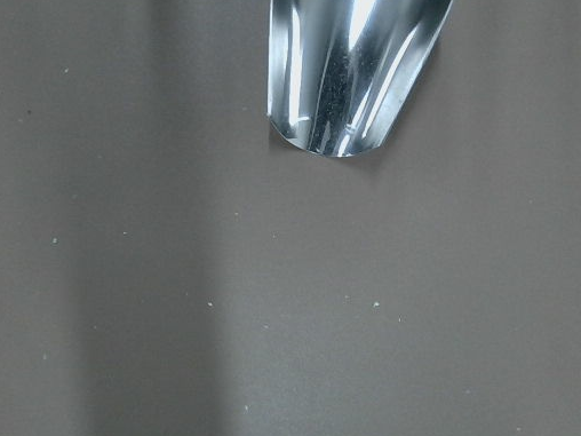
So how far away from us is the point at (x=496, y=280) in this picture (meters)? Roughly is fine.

About 0.32 meters.

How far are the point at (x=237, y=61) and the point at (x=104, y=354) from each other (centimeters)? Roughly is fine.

I'd say 20 centimeters.

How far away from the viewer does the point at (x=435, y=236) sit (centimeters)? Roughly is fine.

32 centimeters from the camera.

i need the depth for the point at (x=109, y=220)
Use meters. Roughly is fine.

It's 0.32 meters away.

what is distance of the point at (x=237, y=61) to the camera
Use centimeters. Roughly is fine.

Looks like 32 centimeters.

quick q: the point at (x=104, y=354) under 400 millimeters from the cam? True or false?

true

